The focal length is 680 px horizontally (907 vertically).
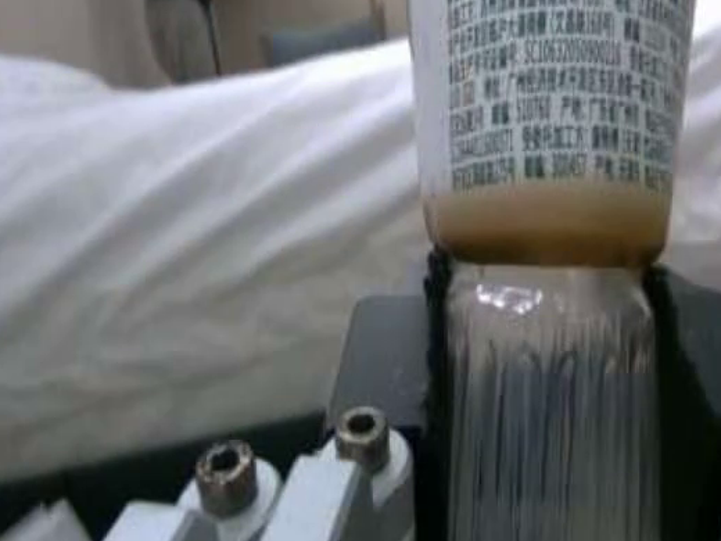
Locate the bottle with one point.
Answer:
(548, 75)

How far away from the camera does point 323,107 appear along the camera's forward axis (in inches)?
22.68

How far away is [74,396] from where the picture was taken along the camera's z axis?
59.1 cm

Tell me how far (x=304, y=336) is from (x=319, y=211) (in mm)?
80

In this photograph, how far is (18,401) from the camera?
591 millimetres

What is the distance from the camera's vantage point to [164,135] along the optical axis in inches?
23.15

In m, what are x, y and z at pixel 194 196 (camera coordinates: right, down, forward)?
(-0.129, -0.045, 0.573)

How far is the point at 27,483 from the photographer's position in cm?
61.2

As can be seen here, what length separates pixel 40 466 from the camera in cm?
61.2

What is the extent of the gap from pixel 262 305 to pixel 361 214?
0.326 ft

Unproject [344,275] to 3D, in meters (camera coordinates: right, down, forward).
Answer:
(-0.010, 0.003, 0.564)

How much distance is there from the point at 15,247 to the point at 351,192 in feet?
0.87

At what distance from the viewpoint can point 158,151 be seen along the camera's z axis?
585 millimetres

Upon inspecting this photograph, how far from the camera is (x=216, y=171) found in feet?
1.88

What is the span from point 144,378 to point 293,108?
206 millimetres
